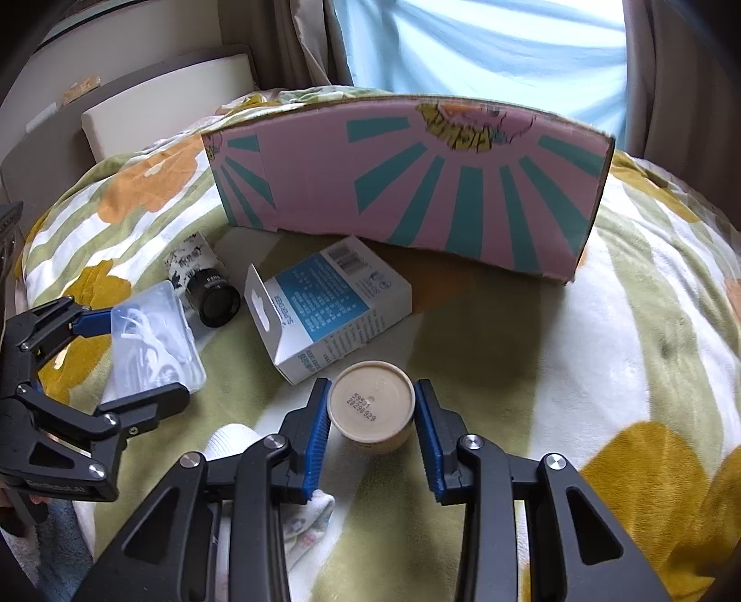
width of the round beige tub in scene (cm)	3.4
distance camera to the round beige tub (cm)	10.5
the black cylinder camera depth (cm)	17.9
